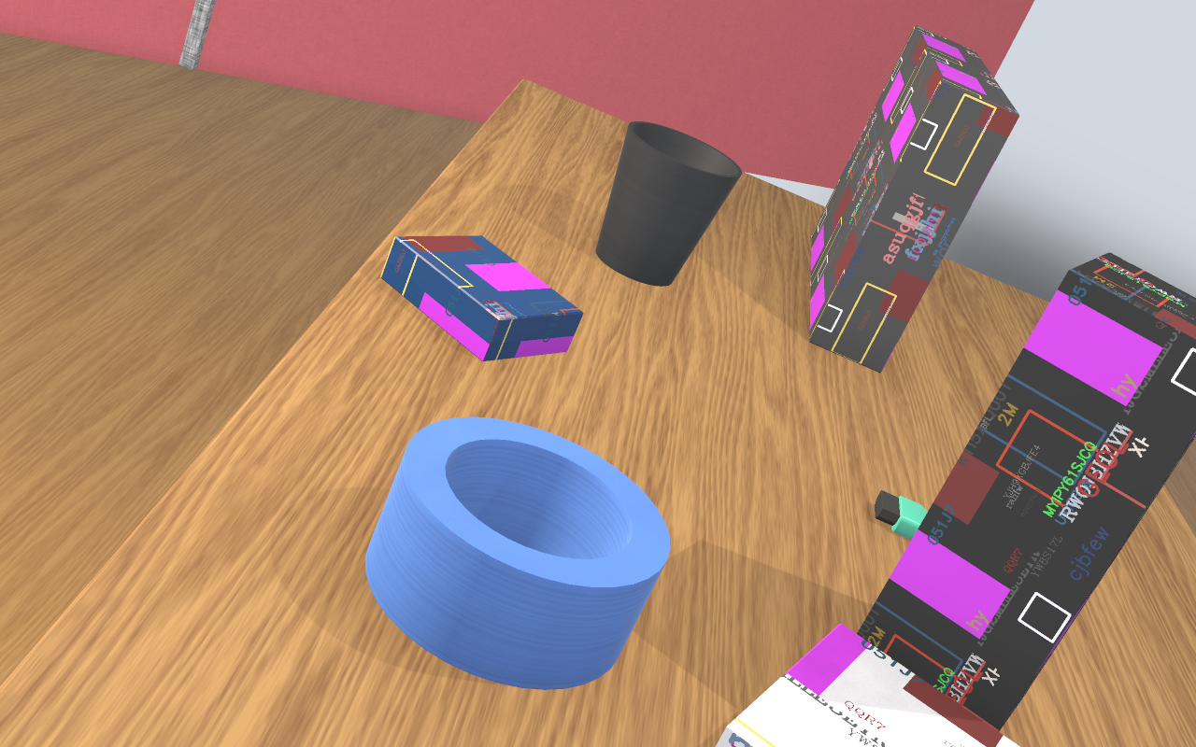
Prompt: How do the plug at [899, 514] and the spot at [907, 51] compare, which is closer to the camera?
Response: Looks like the plug at [899, 514].

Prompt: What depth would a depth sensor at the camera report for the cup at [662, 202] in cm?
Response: Estimated at 88.7 centimetres.

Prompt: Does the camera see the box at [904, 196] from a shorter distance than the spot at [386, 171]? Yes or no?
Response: Yes.

